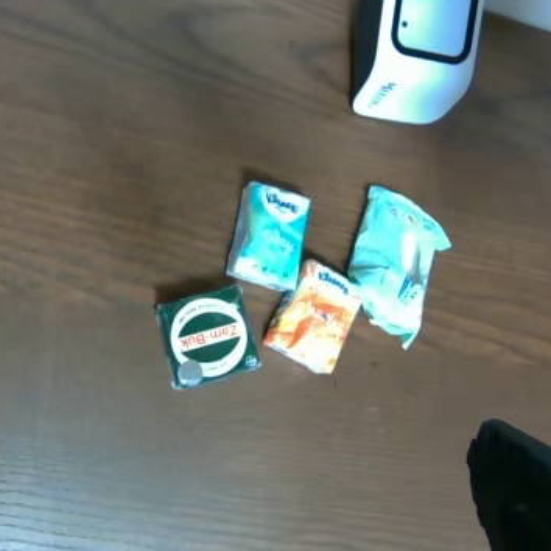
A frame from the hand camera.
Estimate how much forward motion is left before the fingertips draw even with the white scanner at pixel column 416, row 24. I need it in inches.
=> Close to 14.8 in.
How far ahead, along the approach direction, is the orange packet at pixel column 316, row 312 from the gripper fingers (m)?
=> Around 0.254 m forward.
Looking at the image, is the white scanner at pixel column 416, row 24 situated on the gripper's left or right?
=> My answer: right.
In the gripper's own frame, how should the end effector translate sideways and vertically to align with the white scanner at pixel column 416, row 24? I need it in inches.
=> Move 6.1 in right and 2.9 in up.
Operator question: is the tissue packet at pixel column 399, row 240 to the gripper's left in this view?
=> No.
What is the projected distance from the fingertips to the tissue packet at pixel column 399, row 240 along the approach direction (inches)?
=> I'd say 11.8 in.
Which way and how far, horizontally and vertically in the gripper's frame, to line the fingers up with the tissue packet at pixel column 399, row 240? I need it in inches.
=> Move 5.5 in right and 3.2 in down.
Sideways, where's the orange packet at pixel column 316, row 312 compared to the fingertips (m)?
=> From here, 0.070 m right.
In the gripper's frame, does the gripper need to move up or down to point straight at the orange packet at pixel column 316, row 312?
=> It's down.
